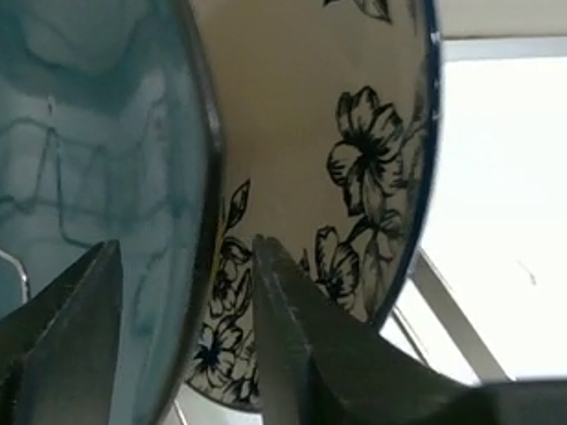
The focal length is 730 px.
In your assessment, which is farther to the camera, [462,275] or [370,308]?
[462,275]

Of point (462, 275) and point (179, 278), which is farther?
point (462, 275)

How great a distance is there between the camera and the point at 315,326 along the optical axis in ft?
0.326

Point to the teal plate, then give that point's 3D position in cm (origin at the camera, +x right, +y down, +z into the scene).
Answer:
(80, 50), at (-5.4, -4.3, 18.6)

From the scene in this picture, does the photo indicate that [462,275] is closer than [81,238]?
No

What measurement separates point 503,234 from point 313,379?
32.6 centimetres

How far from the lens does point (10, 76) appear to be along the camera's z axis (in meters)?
0.230

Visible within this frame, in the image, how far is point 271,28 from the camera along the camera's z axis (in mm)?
228

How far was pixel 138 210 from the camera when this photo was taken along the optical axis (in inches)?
6.49

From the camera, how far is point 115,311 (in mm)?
136

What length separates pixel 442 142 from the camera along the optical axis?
16.60 inches

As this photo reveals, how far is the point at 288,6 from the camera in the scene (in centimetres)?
22.0

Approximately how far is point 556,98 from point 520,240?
0.399ft

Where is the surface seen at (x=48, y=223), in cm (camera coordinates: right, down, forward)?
(-7.1, 0.3, 21.4)

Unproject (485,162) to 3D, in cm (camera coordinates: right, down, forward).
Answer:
(11.2, -2.8, 41.8)

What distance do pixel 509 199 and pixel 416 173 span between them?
0.818 ft

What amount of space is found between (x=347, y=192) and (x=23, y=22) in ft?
0.370

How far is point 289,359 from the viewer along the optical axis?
9.0 centimetres
